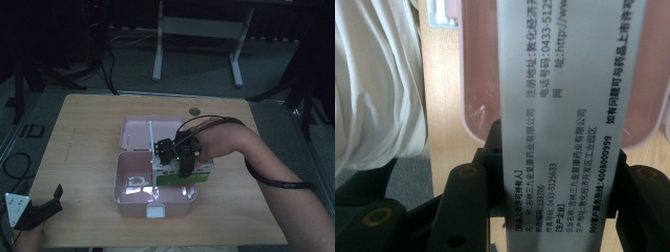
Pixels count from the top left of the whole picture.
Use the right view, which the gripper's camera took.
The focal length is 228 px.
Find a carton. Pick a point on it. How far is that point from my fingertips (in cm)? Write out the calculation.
Where the fingertips would meet: pixel (538, 139), depth ≈ 11.2 cm
Carton: pixel (561, 105), depth ≈ 6.2 cm
Forward = object depth - fingertip depth = 6.2 - 11.2 = -5.0 cm
Right of the fingertips ≈ 0.2 cm
Down from the fingertips ≈ -1.2 cm
Straight-line distance = sqrt(forward^2 + right^2 + down^2) = sqrt((-5.0)^2 + 0.2^2 + (-1.2)^2) = 5.1 cm
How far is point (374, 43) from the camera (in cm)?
26.3
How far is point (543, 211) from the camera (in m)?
0.077
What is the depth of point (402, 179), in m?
1.090
